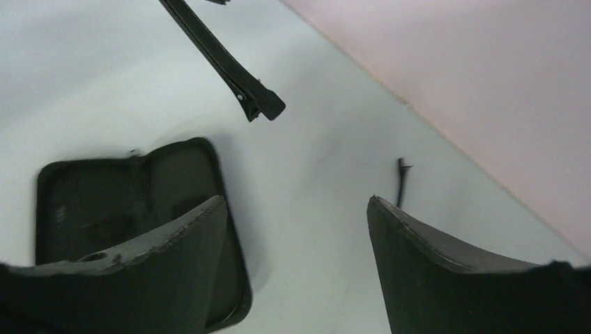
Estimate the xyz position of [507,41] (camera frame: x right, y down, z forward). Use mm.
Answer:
(329, -200, 465)

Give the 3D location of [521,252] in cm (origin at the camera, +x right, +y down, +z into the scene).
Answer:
(40.2, 15.0, 53.2)

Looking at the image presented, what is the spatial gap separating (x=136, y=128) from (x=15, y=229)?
0.160 meters

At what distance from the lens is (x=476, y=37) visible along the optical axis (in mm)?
486

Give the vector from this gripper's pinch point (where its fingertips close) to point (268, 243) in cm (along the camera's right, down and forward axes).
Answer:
(-3.6, 7.7, 22.7)

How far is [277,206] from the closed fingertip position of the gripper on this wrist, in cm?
25.8

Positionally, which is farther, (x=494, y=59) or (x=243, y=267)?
(x=494, y=59)

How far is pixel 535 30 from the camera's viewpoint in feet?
1.445

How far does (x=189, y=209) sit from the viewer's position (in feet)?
1.100

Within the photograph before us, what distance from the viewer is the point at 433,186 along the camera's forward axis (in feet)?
1.733

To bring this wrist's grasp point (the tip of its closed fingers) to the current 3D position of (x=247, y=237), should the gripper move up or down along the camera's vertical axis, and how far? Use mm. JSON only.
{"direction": "down", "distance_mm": 68}

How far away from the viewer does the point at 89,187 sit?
12.76 inches

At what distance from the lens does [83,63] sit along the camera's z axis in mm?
397

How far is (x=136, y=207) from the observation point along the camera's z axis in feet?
1.089

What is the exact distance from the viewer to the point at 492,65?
49.7 cm

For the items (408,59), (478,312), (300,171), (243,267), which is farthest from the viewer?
(408,59)

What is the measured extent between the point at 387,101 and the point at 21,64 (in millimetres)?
565

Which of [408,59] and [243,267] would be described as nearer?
[243,267]

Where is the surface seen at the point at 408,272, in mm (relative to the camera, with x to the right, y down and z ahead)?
(35, 33, 95)

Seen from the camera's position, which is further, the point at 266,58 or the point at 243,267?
the point at 266,58

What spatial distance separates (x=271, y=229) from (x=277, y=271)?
0.171 ft

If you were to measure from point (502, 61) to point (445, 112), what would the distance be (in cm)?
12.8

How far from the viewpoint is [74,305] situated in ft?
0.172

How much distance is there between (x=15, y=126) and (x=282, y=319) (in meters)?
0.371

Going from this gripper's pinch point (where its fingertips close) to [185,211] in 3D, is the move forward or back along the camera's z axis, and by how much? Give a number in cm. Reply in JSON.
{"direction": "forward", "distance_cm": 18.5}

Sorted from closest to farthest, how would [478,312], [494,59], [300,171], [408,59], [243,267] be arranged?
[478,312]
[243,267]
[300,171]
[494,59]
[408,59]

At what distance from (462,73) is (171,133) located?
0.495m
